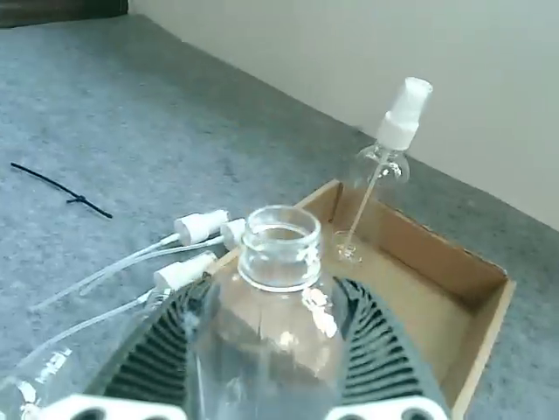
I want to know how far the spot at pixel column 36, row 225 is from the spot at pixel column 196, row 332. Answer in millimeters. about 252 millimeters
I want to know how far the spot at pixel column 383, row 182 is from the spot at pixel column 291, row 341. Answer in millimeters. about 186 millimeters
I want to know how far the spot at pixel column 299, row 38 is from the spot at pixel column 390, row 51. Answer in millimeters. about 122 millimeters
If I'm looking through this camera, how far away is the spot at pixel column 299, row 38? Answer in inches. about 19.2 inches
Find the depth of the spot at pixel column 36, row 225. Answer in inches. about 11.4 inches
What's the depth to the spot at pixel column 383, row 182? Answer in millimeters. about 264 millimeters
